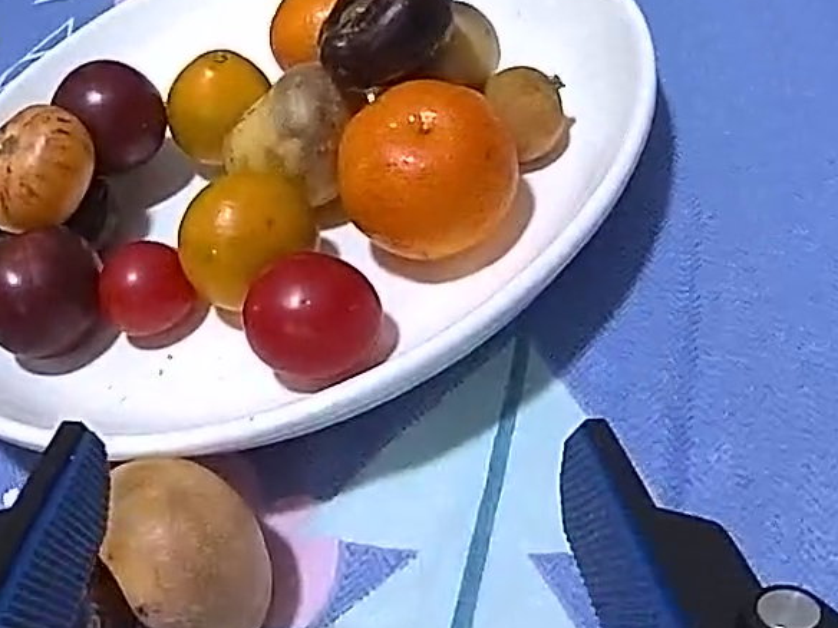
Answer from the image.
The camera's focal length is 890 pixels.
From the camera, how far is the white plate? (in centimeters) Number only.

28.6

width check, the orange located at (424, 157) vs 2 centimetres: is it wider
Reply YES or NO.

YES

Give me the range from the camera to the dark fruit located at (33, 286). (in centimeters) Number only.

23.6

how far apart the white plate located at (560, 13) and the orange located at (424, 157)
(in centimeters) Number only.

10.4

